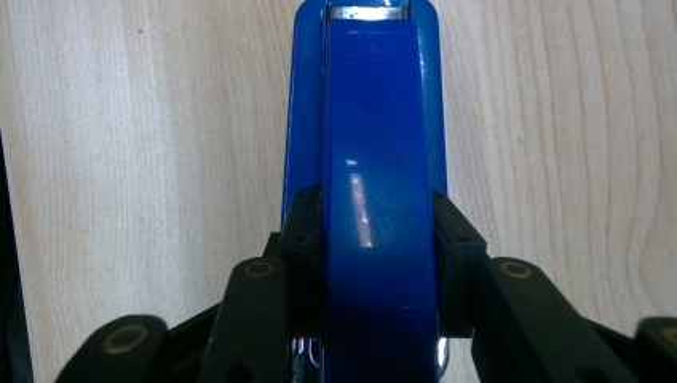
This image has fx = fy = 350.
Need depth of the point at (471, 267) from the camera. Use cm. -> roughly 7.3cm
Quick check: how far is the point at (130, 284) from the point at (280, 209) in cm? -> roughly 6.3cm
From this vantage point, how far off is the point at (280, 209) in cm? -> roughly 12.7cm
How far into the scene is the point at (130, 284), counting from the camera in cm? -> roughly 12.9cm
For the point at (513, 299) and the point at (572, 31), whose distance to the camera is larger? -> the point at (572, 31)
